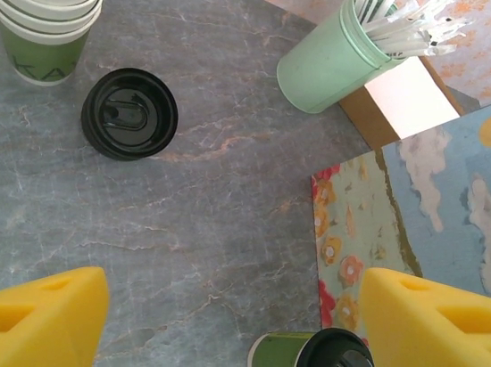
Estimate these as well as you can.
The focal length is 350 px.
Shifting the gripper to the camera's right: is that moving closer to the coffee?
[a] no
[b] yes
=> b
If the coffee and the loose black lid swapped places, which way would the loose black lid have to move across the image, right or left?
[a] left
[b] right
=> b
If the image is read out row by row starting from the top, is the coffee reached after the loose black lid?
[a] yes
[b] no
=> a
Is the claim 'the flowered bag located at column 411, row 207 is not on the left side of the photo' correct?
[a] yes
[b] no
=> a
